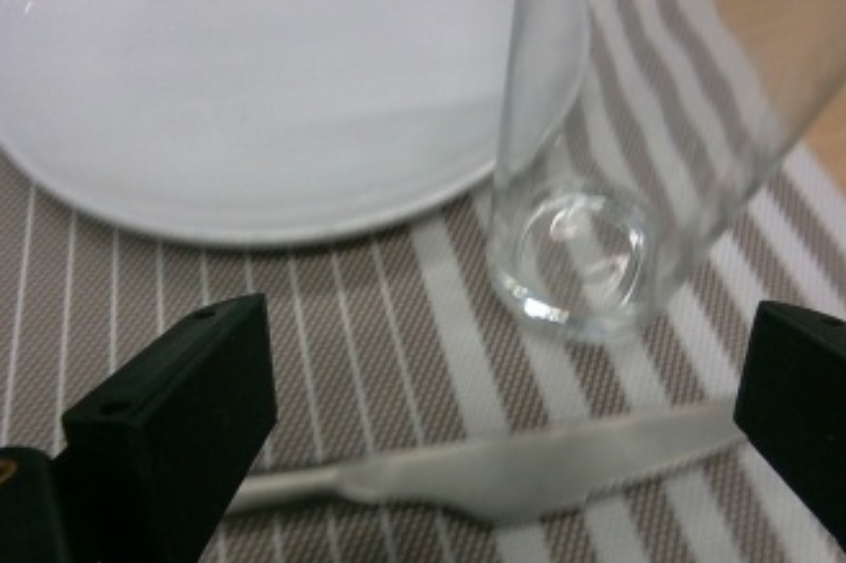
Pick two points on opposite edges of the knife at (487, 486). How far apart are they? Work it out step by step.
True size ≈ 2.1 cm
Edges: (480, 437), (493, 524)
Size in the image = √((493 − 480)² + (524 − 437)²) = 88 px
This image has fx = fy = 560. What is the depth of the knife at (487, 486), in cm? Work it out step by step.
Distance = focal length × true size / size in the image = 560 × 2.1 / 88 = 13.4 cm
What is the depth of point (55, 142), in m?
0.173
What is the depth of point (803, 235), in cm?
18.5
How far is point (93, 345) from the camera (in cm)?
15.3
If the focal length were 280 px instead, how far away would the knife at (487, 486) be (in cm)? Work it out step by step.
Distance = focal length × true size / size in the image = 280 × 2.1 / 88 = 6.7 cm
